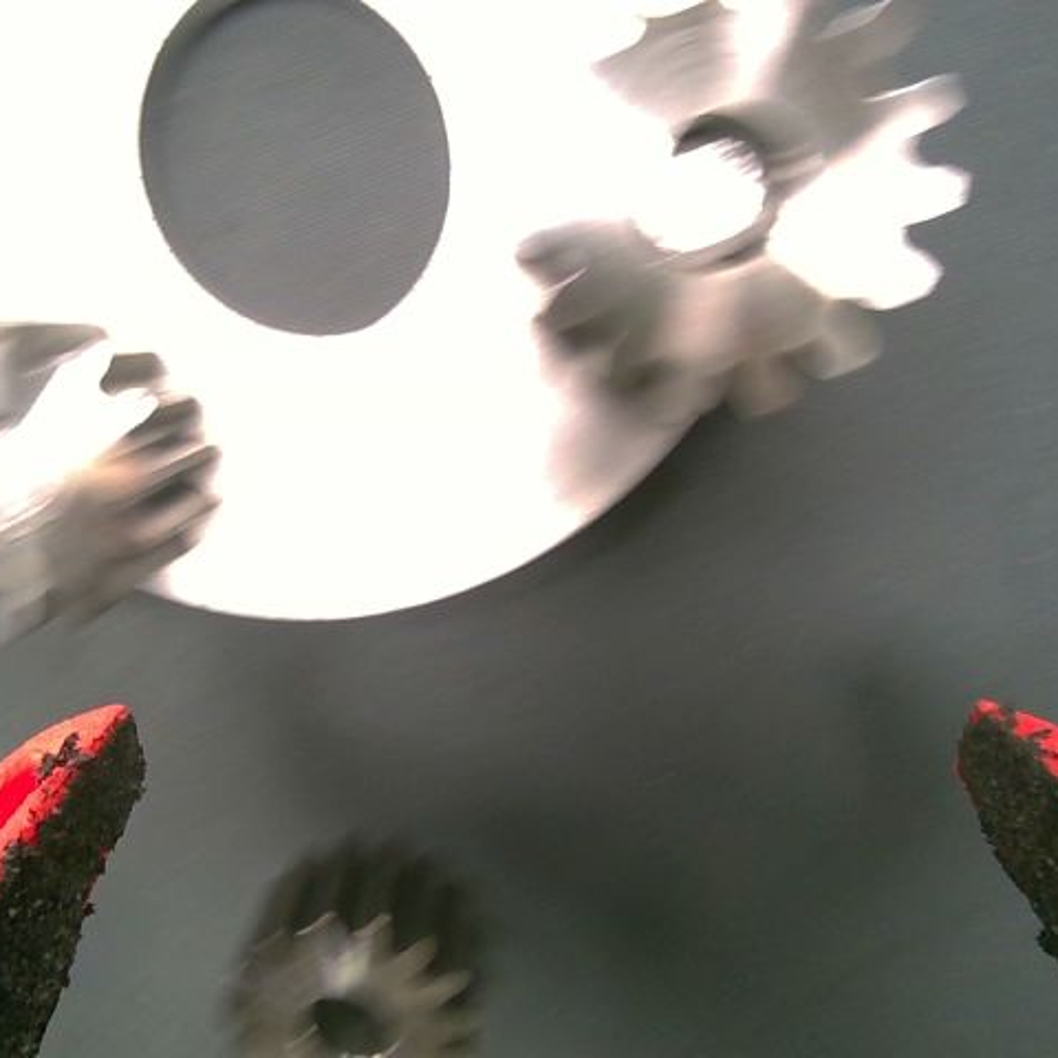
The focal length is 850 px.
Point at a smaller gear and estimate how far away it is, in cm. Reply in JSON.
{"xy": [364, 953], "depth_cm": 14.1}
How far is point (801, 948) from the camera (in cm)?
15.0
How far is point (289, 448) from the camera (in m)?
0.129
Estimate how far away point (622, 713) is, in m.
0.143
